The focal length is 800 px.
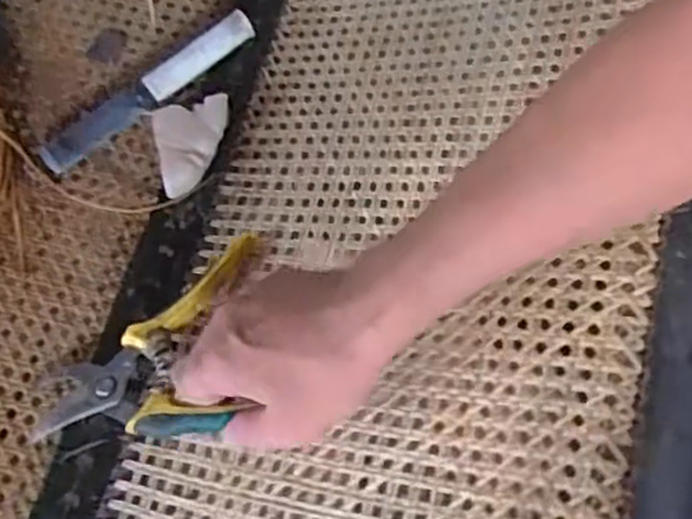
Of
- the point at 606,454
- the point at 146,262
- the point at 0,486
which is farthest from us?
the point at 146,262

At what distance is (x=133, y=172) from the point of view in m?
0.586

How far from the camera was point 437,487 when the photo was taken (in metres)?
0.427

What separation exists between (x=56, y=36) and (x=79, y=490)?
13.76 inches

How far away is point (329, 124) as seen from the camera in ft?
1.893

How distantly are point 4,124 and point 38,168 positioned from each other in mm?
46

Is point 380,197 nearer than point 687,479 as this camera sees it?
No

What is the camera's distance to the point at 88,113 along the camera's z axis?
1.934 feet

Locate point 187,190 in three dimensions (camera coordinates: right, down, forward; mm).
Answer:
(-115, -50, 580)

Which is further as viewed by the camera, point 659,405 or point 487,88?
point 487,88

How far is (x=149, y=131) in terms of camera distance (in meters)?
0.594

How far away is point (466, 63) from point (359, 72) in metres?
0.082

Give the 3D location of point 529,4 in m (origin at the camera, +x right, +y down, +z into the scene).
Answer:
(0.124, -0.172, 0.546)

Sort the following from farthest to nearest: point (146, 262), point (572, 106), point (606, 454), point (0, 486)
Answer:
point (146, 262) → point (0, 486) → point (606, 454) → point (572, 106)

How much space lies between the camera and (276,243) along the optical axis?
1.793 feet

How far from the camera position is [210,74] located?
2.037ft

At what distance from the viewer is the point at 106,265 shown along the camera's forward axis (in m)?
0.560

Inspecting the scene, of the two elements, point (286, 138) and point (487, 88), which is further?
point (286, 138)

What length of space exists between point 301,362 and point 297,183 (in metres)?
0.192

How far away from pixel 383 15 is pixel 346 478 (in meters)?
0.343

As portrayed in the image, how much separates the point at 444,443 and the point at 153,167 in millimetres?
300

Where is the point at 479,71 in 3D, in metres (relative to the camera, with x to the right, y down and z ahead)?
(0.089, -0.126, 0.542)

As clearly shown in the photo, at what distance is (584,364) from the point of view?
422mm
